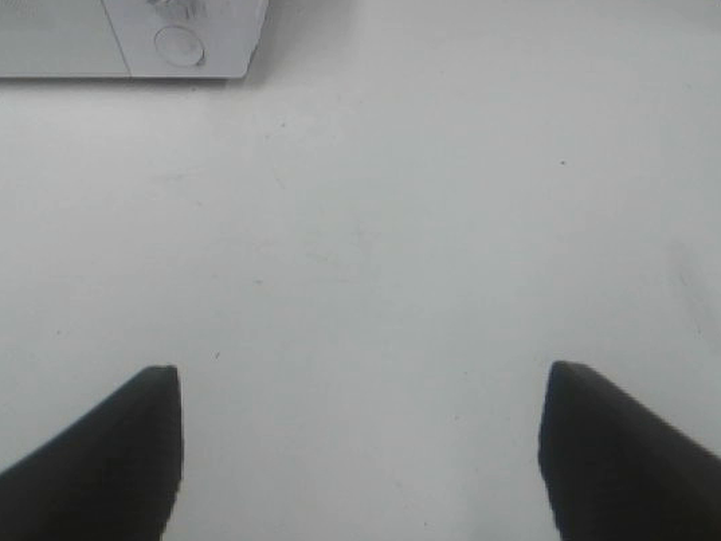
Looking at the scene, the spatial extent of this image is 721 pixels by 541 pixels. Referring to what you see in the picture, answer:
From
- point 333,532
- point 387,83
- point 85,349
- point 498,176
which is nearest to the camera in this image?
point 333,532

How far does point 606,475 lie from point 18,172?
0.51 metres

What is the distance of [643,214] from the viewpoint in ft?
1.48

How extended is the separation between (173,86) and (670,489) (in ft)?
1.75

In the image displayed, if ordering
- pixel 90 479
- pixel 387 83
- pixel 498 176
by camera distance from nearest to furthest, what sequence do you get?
pixel 90 479 < pixel 498 176 < pixel 387 83

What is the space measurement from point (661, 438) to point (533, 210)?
0.38 m

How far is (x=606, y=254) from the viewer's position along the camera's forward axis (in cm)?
43.4

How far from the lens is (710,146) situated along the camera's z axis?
19.10 inches

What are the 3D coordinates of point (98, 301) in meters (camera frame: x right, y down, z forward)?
(-0.167, 0.019, 0.431)

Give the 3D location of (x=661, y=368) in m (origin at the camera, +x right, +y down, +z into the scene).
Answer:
(0.171, 0.056, 0.388)

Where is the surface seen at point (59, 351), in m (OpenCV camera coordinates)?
(-0.182, 0.048, 0.412)

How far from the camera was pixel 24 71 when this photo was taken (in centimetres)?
52.9

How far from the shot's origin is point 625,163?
47.9 centimetres

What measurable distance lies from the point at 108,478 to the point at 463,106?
472 millimetres

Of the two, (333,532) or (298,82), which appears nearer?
(333,532)

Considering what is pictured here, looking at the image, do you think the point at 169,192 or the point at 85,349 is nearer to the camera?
the point at 85,349

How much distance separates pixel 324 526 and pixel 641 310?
22.4cm

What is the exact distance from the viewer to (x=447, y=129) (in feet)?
1.66

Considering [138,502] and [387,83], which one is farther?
[387,83]

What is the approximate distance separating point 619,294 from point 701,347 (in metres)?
0.05

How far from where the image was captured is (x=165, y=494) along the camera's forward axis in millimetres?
112

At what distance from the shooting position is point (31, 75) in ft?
1.75

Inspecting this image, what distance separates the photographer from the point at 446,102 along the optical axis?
524mm
